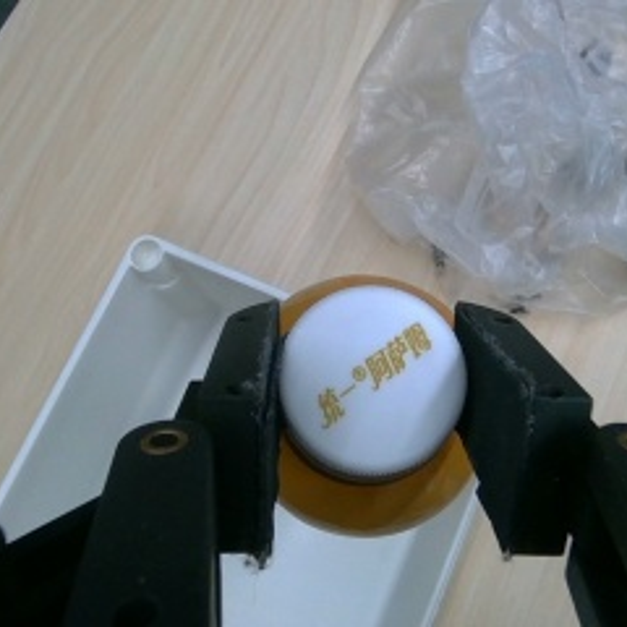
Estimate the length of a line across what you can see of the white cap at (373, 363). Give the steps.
Physical size ≈ 3.1 cm
Edges: (373, 286), (373, 479)
Apparent size = 479 − 286 = 193 px
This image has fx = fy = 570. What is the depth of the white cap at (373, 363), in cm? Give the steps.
Depth = focal length × physical size ÷ apparent size = 570 × 3.1 ÷ 193 = 9.2 cm
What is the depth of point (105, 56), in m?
0.416
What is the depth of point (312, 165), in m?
0.378
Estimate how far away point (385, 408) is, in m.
0.089
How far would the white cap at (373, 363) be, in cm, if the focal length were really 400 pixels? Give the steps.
Depth = focal length × physical size ÷ apparent size = 400 × 3.1 ÷ 193 = 6.4 cm
